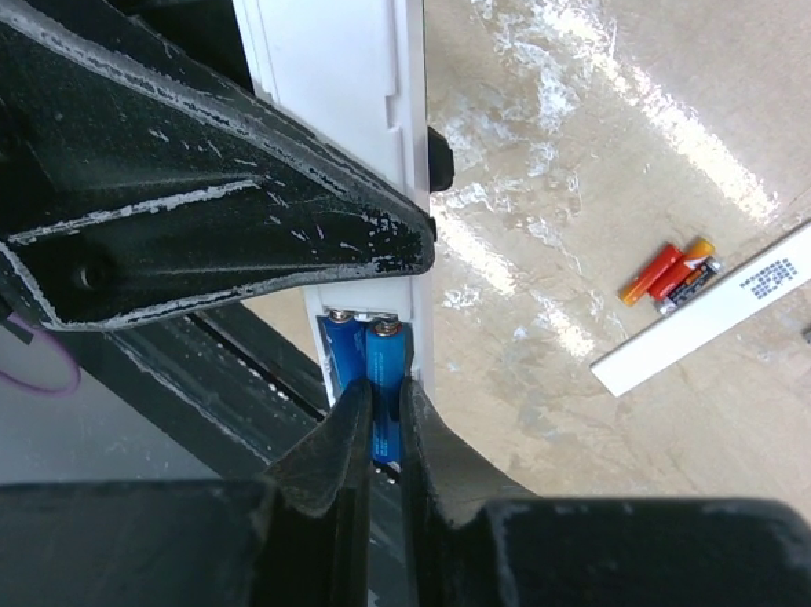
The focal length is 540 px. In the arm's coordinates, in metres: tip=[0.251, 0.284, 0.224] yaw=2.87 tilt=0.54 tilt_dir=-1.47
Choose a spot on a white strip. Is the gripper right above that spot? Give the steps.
White strip: at (789, 263)
Where the gripper would land: (387, 391)
Gap right in the picture ≈ 0.186 m
Gap up in the picture ≈ -0.006 m (measured in the arm's xy plane; from this camera angle, the point appears above the landing spot)
Picture right, in the arm's axes = (cos(yaw), sin(yaw)) = (cos(2.87), sin(2.87)) = (-0.963, 0.268)
Picture up, in the arm's axes = (-sin(yaw), cos(yaw)) = (-0.268, -0.963)
Move = gap right * picture right + gap up * picture up = 0.186 * (-0.963, 0.268) + (-0.006) * (-0.268, -0.963) = (-0.178, 0.056) m
Target = tip + move = (0.251, 0.284) + (-0.178, 0.056) = (0.073, 0.340) m
Length of the move = sqrt((-0.178)^2 + 0.056^2) = 0.187 m
Lined up (within 0.02 m)? 0.187 >= 0.02, so no
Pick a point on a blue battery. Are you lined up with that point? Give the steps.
Blue battery: at (386, 337)
Where the gripper would land: (387, 391)
Gap right in the picture ≈ 0.002 m
Gap up in the picture ≈ 0.020 m
Picture right, in the arm's axes = (cos(yaw), sin(yaw)) = (cos(2.87), sin(2.87)) = (-0.963, 0.268)
Picture up, in the arm's axes = (-sin(yaw), cos(yaw)) = (-0.268, -0.963)
Move = gap right * picture right + gap up * picture up = 0.002 * (-0.963, 0.268) + 0.020 * (-0.268, -0.963) = (-0.007, -0.019) m
Target = tip + move = (0.251, 0.284) + (-0.007, -0.019) = (0.244, 0.265) m
Length of the move = sqrt((-0.007)^2 + (-0.019)^2) = 0.02025 m
Lined up (within 0.02 m)? 0.02025 >= 0.02, so no
